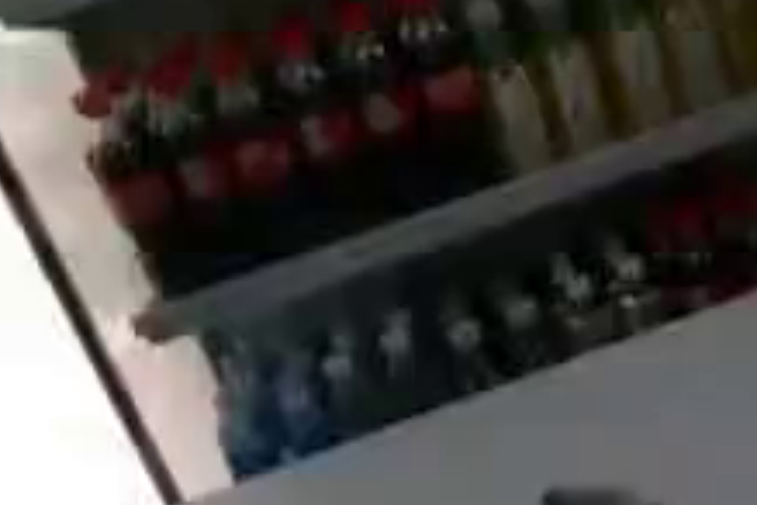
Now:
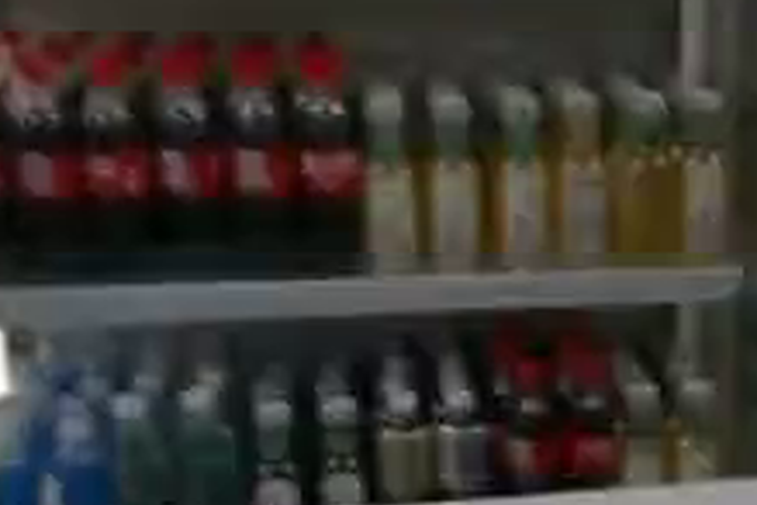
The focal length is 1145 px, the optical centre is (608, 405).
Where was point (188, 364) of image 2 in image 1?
[374, 315]
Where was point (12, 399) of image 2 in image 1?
[230, 396]
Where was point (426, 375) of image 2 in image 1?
[592, 257]
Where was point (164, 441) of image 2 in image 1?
[378, 388]
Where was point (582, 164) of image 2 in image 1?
[682, 8]
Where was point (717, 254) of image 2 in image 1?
out of view
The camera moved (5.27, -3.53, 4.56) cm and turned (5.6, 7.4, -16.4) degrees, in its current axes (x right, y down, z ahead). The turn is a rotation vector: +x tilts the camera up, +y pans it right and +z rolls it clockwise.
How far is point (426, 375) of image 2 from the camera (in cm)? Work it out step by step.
Same point in image 1: (592, 257)
Lens distortion: small
Without the rotation = (592, 257) rotated by (-5.6, -7.4, 16.4) degrees = (472, 348)
Shift in x = 472 - 426 = 46 px
Pixels from centre = 472 - 608 = -136 px
Depth = (focal length · move right - pixels from centre · move ahead) / shift = (1145 · 5.27 - (-136) · 4.56) / 46 = (6034.15 - (-620.16)) / 46 = 6654.31 / 46 = 144.7 cm
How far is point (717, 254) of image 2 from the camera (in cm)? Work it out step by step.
Same point in image 1: out of view, so can't triangulate
Depth by eye ≈ 135.5 cm
